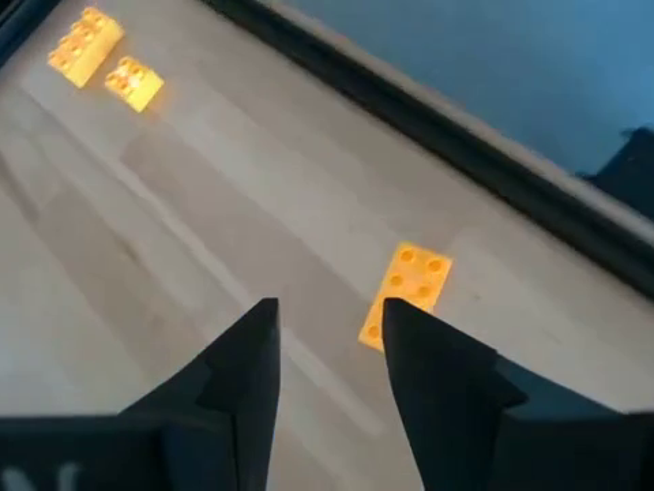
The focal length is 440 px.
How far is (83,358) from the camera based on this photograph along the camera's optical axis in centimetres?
31.4

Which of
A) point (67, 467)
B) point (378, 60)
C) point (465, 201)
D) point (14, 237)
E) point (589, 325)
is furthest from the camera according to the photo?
point (14, 237)

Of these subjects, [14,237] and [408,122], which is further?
[14,237]

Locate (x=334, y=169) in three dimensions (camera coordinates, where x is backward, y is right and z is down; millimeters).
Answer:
(-311, 4, -53)

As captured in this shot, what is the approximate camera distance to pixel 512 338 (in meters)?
0.27

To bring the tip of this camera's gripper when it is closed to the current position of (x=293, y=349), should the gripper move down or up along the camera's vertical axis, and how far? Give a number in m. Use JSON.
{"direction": "down", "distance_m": 0.049}

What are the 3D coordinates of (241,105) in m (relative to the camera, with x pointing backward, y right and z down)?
(-0.339, -0.067, -0.109)

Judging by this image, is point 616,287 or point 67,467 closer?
point 67,467

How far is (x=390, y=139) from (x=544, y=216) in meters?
0.11

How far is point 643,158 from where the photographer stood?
0.28 metres

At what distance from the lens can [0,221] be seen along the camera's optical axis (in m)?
0.36

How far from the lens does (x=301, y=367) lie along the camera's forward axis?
28.3 centimetres

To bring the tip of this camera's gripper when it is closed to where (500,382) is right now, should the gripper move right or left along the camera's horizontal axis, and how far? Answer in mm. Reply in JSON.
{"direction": "right", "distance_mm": 25}

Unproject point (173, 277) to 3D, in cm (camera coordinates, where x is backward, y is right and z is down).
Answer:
(-31.5, -11.2, 2.3)

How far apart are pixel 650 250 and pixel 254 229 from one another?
23.3cm

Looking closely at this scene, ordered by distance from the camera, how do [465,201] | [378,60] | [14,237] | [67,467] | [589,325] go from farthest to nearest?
1. [14,237]
2. [378,60]
3. [465,201]
4. [589,325]
5. [67,467]

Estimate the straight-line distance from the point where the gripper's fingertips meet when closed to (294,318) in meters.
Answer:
0.18

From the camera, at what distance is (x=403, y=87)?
0.30 meters

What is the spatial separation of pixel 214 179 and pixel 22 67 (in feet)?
0.84

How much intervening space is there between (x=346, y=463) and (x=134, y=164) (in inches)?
10.65

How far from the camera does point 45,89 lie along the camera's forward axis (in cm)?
38.9

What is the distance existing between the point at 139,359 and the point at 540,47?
13.76 inches

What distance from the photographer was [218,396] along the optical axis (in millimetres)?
60

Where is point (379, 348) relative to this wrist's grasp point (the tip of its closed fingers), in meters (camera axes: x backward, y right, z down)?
(-0.153, 0.029, 0.042)

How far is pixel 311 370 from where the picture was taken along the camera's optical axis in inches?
11.09

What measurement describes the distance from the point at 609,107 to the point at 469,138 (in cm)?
8.7

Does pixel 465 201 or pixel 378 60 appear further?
pixel 378 60
